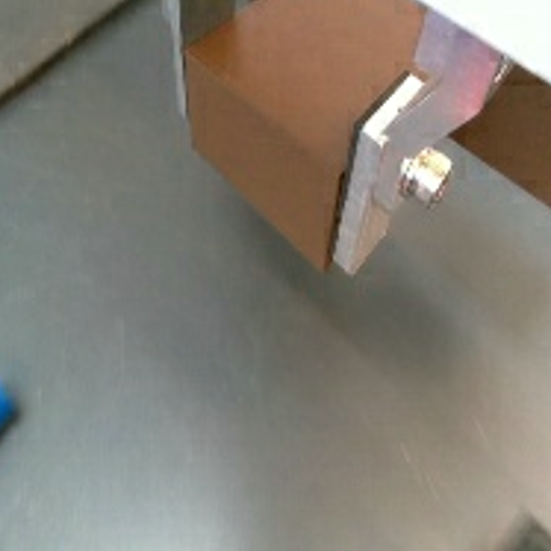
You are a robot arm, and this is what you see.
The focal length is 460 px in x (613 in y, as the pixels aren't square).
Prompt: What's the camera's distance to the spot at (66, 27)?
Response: About 25.6 cm.

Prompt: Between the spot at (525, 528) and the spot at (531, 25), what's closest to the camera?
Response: Looks like the spot at (531, 25).

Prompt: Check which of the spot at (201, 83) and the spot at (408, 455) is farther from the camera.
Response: The spot at (408, 455) is farther.

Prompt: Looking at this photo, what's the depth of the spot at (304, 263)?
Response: Roughly 20.9 cm.

